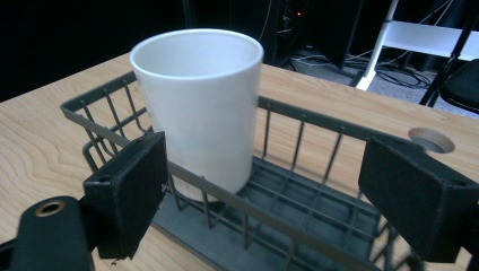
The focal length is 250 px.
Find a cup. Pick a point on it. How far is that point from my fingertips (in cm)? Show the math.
Where the fingertips would meet: pixel (258, 149), depth ≈ 11.2 cm
Cup: pixel (197, 64), depth ≈ 17.3 cm
Forward = object depth - fingertip depth = 17.3 - 11.2 = 6.1 cm
Right of the fingertips ≈ -3.8 cm
Down from the fingertips ≈ -5.6 cm
Distance = √(forward² + right² + down²) = √(6.1² + (-3.8)² + (-5.6)²) = 9.1 cm
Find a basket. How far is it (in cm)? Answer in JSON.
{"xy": [285, 223], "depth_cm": 10.7}
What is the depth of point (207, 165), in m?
0.15
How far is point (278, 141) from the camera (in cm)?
30.3
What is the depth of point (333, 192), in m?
0.20
